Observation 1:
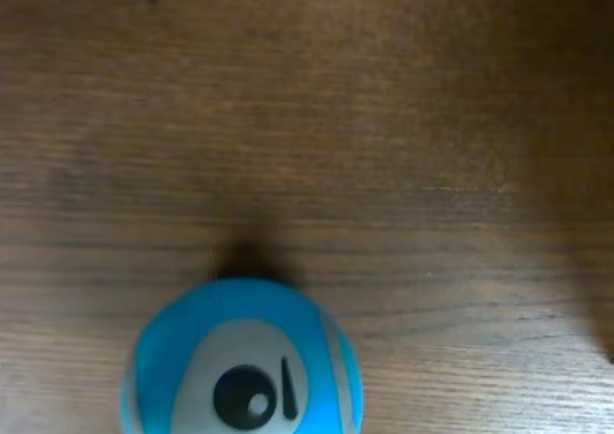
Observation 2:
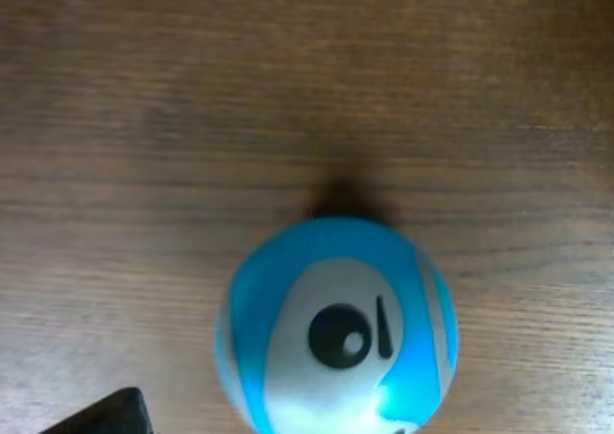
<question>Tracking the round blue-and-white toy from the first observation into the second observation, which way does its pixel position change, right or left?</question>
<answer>Right.</answer>
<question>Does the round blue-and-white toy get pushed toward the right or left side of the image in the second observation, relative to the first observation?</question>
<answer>Right.</answer>
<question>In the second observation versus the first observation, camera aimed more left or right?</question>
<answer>Left.</answer>
